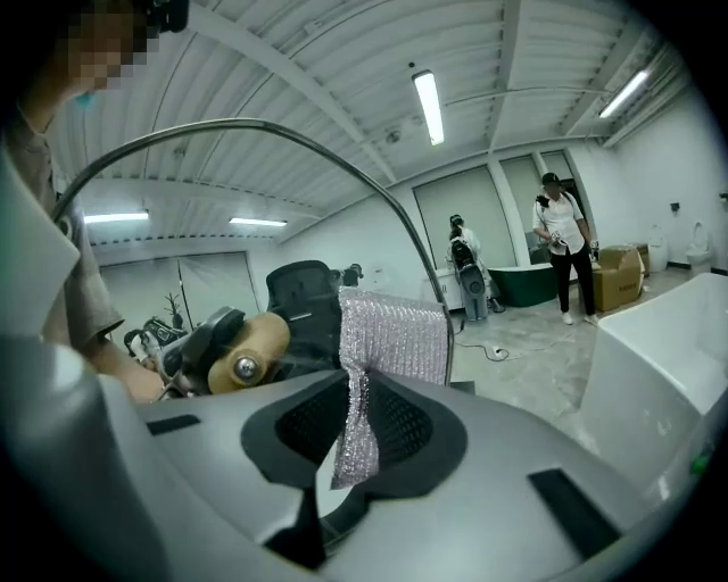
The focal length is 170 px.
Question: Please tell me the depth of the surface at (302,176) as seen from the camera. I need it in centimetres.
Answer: 245

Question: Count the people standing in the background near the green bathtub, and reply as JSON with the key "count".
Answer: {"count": 2}

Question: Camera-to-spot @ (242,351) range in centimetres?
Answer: 9

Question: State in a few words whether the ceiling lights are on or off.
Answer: Switched on

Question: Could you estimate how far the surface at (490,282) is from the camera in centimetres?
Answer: 245

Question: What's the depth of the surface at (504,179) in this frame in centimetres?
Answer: 227

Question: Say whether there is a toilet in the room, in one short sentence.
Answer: Yes, there is a white toilet at the right side of the room.

